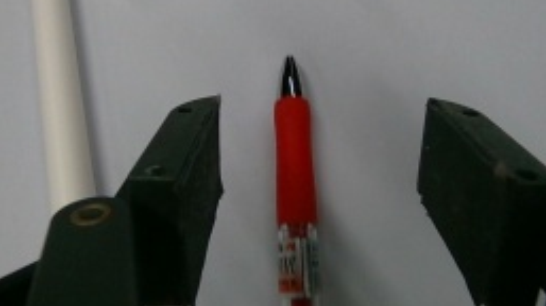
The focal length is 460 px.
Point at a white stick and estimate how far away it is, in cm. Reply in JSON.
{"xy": [69, 156], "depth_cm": 14.4}
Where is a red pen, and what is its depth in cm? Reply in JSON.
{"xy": [296, 194], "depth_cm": 13.6}
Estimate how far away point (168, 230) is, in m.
0.071
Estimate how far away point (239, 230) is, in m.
0.140
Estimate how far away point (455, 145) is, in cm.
8.5
